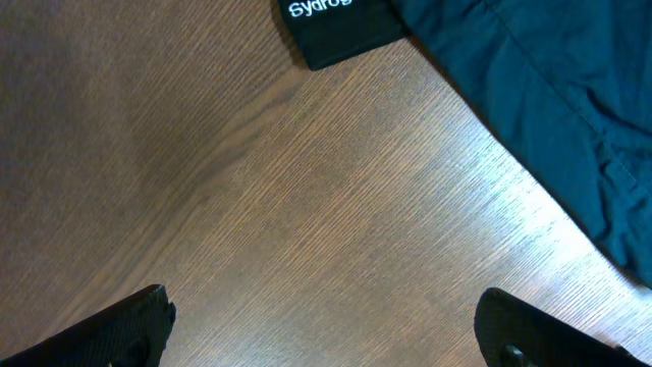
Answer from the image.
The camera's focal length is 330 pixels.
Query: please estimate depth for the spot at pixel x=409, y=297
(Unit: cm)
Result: About 25.3 cm from the camera.
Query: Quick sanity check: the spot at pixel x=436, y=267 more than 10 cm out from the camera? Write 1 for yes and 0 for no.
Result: 1
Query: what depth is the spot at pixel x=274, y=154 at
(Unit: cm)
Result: Around 22.9 cm.
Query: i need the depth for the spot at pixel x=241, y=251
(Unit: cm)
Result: Close to 24.5 cm.
